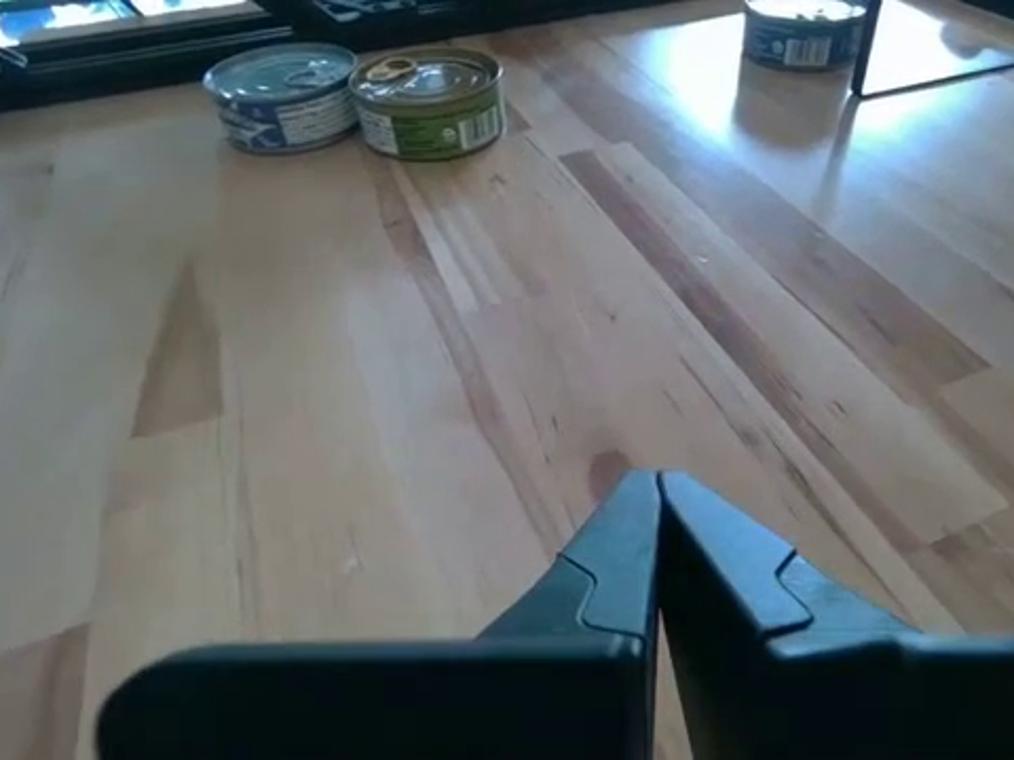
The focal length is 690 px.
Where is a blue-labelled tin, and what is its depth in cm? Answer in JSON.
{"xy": [277, 87], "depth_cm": 38.4}
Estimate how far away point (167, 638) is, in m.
0.186
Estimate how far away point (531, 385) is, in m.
0.254
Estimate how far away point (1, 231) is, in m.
0.340
